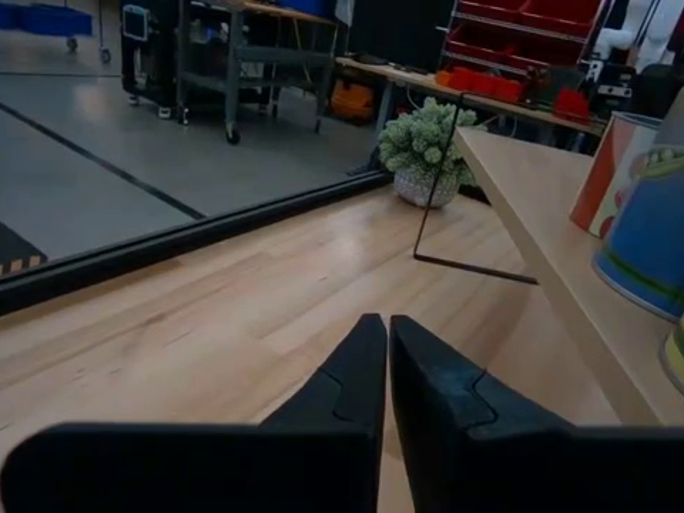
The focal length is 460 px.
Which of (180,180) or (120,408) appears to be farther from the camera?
(180,180)

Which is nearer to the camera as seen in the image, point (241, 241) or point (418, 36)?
point (241, 241)

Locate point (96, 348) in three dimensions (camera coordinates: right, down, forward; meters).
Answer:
(-0.152, 0.057, 0.287)

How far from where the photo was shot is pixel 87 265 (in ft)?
1.150

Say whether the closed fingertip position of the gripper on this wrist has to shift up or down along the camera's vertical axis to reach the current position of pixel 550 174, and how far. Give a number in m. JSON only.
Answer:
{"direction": "up", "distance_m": 0.083}

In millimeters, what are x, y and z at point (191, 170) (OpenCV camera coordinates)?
(-971, -557, 3004)

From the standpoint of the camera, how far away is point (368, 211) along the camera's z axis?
1.955ft

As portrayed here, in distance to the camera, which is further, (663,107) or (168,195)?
(168,195)

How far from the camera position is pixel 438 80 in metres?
3.338

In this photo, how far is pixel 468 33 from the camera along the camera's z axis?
3973 mm

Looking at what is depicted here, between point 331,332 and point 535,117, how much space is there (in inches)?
117.63

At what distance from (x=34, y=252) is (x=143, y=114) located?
2459 mm

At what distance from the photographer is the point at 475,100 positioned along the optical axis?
3.065 meters

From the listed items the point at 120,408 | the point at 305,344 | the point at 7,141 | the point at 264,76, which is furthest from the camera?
the point at 264,76

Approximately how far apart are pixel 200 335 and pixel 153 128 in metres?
3.762

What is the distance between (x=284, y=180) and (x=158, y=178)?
0.796 meters

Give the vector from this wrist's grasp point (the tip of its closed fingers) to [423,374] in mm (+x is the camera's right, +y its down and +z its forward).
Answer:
(1, 0, -31)

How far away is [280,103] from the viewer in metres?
5.167

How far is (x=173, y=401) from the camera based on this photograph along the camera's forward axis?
0.864 feet

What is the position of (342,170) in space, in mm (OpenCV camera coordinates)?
(7, -667, 3586)

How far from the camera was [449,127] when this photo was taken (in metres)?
0.588

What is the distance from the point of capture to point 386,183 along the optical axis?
27.74 inches

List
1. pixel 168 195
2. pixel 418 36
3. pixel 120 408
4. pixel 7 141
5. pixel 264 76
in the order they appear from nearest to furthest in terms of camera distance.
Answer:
pixel 120 408, pixel 168 195, pixel 7 141, pixel 418 36, pixel 264 76

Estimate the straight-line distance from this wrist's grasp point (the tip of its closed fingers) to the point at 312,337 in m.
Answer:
0.248

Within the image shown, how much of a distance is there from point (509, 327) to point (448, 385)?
0.363m

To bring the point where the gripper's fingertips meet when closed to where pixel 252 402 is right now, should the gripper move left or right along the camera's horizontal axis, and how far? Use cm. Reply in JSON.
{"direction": "left", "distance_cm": 6.7}

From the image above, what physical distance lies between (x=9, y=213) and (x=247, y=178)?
1.322m
